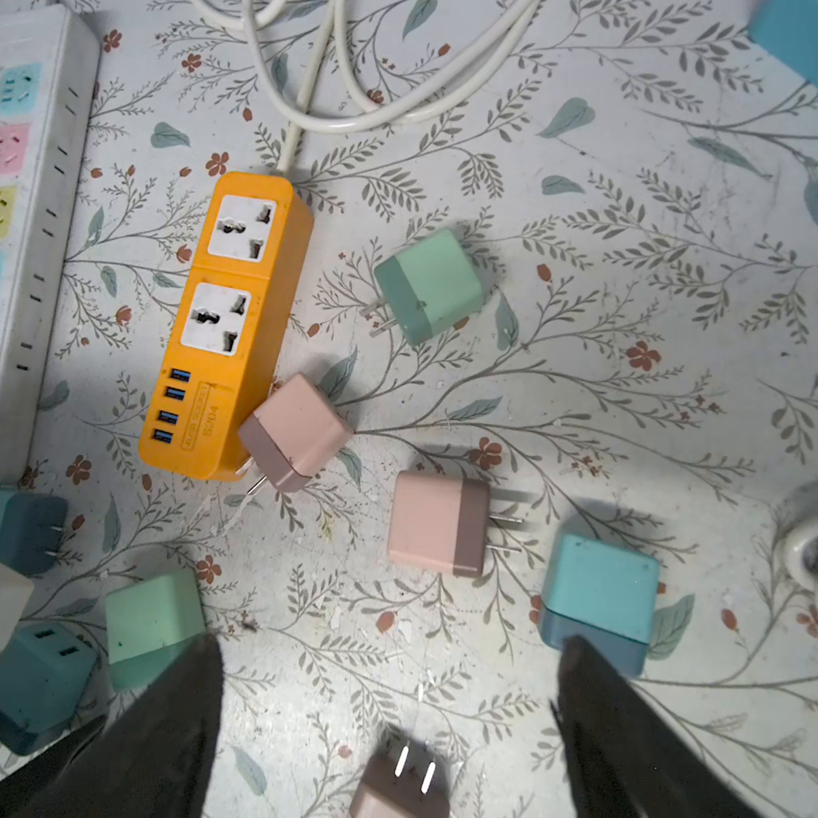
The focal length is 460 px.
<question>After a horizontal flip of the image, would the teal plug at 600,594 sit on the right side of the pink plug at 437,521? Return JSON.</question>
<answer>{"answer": "no"}</answer>
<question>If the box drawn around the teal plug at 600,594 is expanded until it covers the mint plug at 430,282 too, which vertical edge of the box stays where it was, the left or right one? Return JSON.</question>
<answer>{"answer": "right"}</answer>
